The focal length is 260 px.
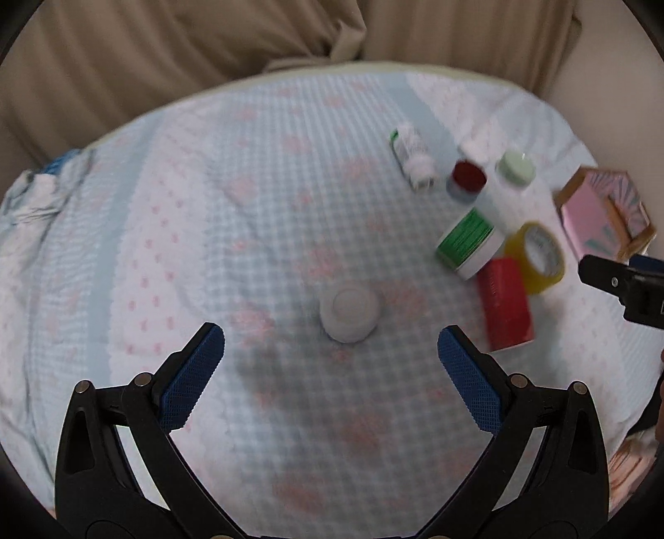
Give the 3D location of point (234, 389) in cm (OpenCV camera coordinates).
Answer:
(-9.4, 12.8, 21.0)

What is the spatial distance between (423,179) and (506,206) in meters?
0.14

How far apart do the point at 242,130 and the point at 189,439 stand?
0.46 m

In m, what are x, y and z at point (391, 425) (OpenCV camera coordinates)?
(0.054, 0.154, 0.194)

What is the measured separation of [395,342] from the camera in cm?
23.2

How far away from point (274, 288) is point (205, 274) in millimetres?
86

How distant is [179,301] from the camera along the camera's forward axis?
25.1 centimetres

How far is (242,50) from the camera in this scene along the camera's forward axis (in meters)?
0.52

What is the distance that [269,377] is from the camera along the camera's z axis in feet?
0.71

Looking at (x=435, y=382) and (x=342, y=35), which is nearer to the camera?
(x=435, y=382)

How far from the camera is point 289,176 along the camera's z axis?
0.33 meters

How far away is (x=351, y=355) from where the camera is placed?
0.746 ft

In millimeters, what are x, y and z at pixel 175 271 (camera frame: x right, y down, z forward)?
(-189, 18, 268)

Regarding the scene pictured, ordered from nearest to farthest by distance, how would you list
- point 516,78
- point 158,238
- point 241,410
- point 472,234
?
1. point 241,410
2. point 472,234
3. point 158,238
4. point 516,78

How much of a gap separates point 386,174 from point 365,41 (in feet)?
1.82

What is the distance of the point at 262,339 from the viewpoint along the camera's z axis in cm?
23.4

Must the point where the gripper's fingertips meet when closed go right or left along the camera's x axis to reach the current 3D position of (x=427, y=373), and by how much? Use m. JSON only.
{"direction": "right", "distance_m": 0.091}

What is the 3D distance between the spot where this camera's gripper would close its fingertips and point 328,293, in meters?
0.12

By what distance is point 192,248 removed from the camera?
28.2cm

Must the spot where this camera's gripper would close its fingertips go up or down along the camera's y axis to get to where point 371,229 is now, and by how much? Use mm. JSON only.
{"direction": "up", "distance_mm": 66}

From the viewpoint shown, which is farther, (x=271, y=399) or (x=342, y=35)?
(x=342, y=35)

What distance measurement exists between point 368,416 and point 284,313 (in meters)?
0.13

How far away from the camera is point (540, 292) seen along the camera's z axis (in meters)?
0.24

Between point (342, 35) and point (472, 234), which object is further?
point (342, 35)

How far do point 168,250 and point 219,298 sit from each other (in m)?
0.11

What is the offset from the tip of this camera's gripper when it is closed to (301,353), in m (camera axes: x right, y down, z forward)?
(-0.029, 0.056, 0.098)

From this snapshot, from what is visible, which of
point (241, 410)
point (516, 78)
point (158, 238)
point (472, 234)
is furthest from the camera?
point (516, 78)
